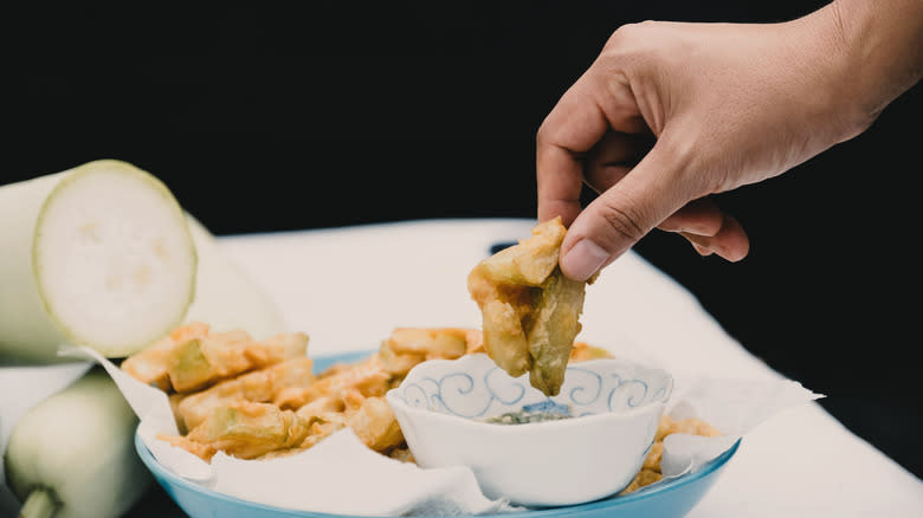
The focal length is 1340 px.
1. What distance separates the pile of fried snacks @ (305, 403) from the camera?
The pile of fried snacks @ (305, 403) sits about 54.9 cm away.
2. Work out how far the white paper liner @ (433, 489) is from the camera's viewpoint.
That's 44.9 cm.
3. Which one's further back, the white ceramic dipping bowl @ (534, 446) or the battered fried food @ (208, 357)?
The battered fried food is farther.
